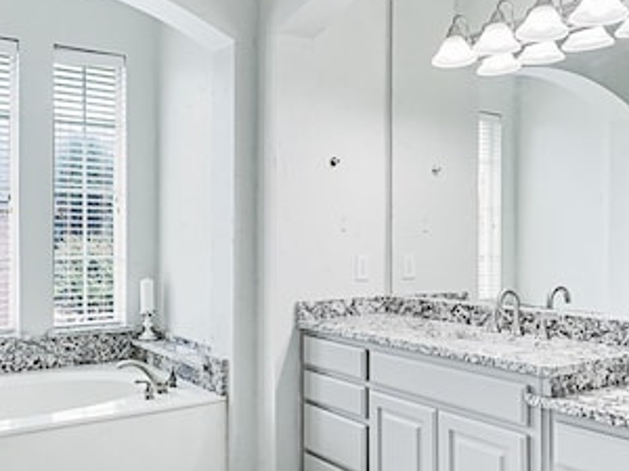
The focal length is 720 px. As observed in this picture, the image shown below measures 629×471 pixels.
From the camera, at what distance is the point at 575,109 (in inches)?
118

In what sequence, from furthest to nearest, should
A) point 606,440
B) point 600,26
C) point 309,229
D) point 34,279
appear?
1. point 34,279
2. point 309,229
3. point 600,26
4. point 606,440

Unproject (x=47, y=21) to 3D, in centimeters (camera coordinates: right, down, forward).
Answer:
(-155, -124, 397)

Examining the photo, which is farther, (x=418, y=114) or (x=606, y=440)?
(x=418, y=114)

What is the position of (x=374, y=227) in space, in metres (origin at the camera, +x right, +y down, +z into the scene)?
(0.27, -0.04, 3.46)

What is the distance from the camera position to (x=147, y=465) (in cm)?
305

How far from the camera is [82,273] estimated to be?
4159mm

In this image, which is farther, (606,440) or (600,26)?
(600,26)

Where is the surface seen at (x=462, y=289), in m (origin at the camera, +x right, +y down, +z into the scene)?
(0.66, 0.25, 3.38)

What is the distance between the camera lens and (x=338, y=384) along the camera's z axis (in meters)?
3.06

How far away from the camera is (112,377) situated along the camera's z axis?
3.86 metres

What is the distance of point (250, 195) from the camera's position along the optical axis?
328 centimetres

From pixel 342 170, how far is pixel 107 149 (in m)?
1.66

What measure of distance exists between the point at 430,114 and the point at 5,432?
7.66 ft

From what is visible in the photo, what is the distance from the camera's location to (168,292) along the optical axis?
4283mm

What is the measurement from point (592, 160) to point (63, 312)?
288 centimetres

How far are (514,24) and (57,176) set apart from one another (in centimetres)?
258

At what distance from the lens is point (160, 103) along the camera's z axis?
4347 millimetres

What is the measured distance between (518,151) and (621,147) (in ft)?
1.70

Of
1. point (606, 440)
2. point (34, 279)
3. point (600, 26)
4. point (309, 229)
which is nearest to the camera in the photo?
point (606, 440)

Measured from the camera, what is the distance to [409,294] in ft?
11.4

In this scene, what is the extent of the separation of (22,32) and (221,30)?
1.45m
